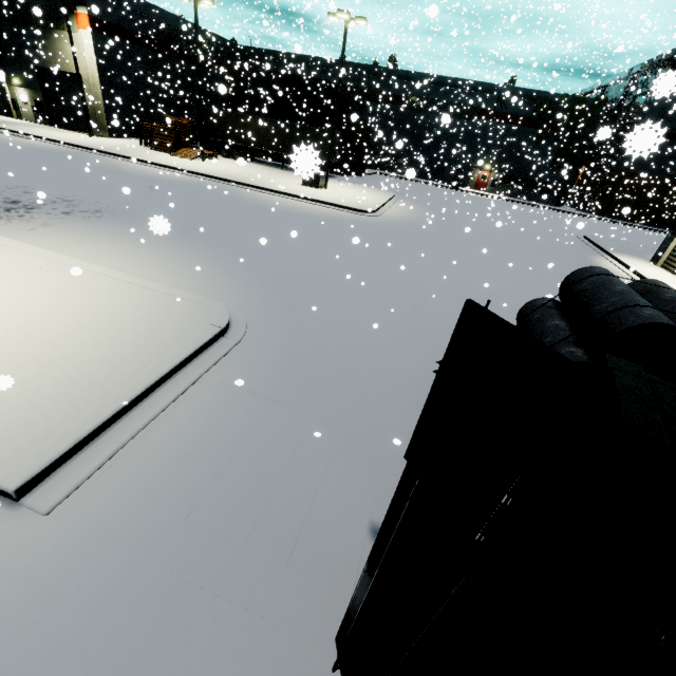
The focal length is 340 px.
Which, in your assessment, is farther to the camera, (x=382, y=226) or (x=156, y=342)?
(x=382, y=226)

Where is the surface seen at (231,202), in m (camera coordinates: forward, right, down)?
(18.77, -5.89, -7.54)

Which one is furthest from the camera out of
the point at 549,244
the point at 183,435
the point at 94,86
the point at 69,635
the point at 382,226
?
the point at 94,86

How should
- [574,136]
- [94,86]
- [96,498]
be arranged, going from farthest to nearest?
[574,136] → [94,86] → [96,498]

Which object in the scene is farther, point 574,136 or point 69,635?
point 574,136

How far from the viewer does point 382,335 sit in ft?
29.5

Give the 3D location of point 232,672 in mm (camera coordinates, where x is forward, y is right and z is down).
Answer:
(3186, -991, 3151)

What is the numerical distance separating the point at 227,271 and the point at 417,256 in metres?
8.85

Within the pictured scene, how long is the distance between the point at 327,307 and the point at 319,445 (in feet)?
16.4

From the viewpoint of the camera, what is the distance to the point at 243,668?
127 inches

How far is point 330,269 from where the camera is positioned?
12.4m

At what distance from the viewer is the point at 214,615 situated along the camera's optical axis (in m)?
3.52

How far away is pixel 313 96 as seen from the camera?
3438cm

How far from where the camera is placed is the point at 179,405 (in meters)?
5.85

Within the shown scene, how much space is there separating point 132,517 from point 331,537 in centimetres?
250

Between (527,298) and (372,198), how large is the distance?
639 inches

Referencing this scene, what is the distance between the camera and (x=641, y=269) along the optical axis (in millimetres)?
19453

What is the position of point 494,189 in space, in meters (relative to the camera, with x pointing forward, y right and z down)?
(42.94, 19.93, -18.85)

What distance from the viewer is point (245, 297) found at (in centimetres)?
959

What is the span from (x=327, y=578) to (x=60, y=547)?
3.05 meters

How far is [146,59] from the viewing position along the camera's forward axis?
32.4m

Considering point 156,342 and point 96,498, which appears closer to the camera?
point 96,498

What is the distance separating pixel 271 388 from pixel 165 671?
405 centimetres
